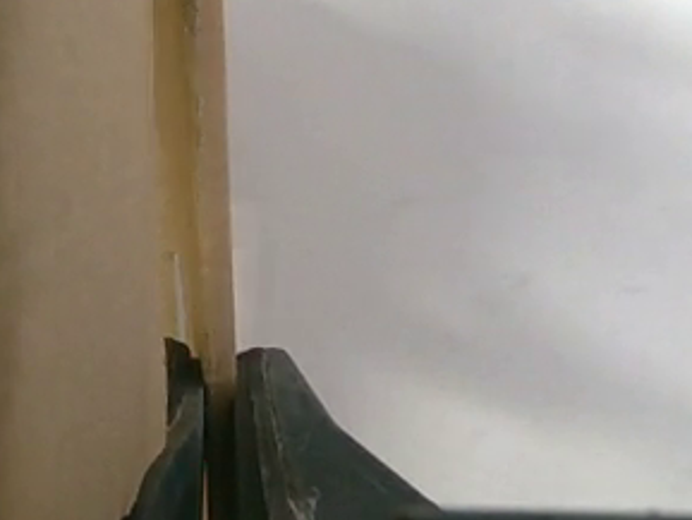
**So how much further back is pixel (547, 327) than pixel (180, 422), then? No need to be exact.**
Roughly 12 centimeters

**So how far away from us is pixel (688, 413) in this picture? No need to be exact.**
Roughly 23 centimeters

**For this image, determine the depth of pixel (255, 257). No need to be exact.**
Roughly 21 centimeters

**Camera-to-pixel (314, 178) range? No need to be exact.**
Roughly 20 centimeters

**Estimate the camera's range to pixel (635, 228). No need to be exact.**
Roughly 21 centimeters

